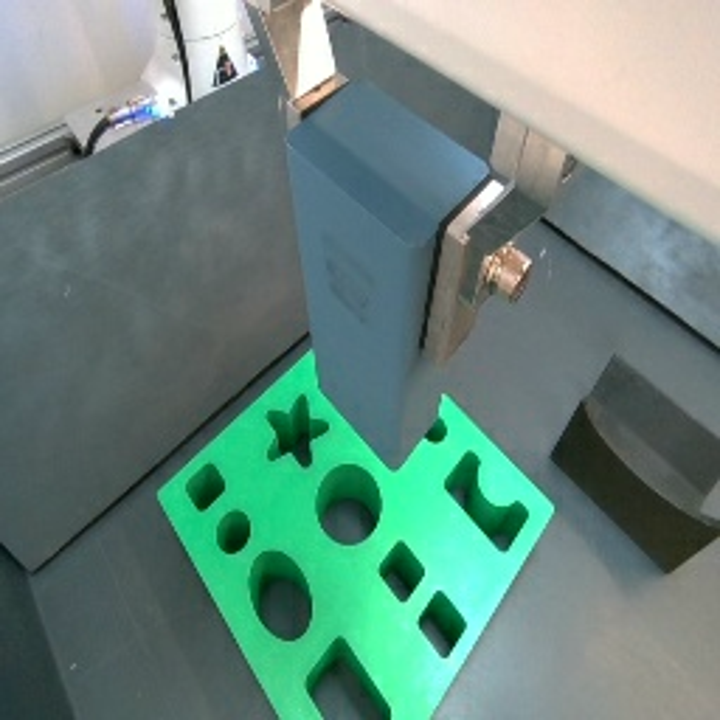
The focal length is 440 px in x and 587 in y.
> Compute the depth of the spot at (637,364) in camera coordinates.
The spot at (637,364) sits about 49.4 centimetres away.
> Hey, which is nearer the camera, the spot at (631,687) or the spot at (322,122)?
Looks like the spot at (322,122).
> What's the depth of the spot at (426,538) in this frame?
That's 34.3 centimetres.
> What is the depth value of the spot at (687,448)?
Maybe 35.9 centimetres.
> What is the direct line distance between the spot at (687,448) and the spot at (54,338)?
Looks like 51.8 centimetres.
